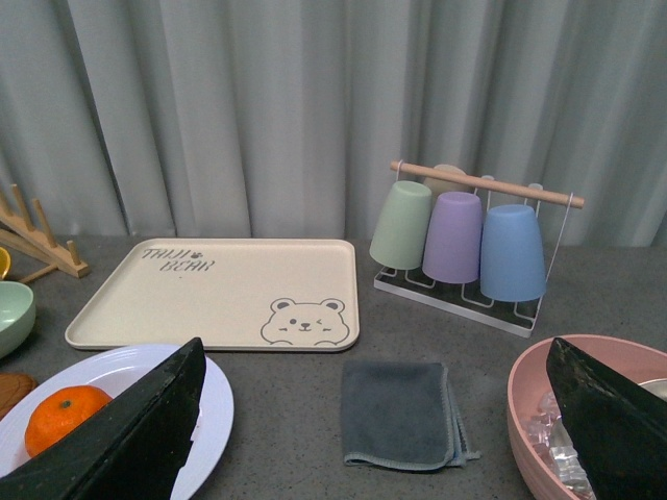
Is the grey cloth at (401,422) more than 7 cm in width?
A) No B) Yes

B

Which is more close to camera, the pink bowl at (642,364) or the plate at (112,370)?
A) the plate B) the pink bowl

B

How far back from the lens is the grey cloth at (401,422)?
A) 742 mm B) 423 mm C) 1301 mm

B

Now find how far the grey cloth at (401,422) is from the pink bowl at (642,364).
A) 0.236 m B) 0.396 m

A

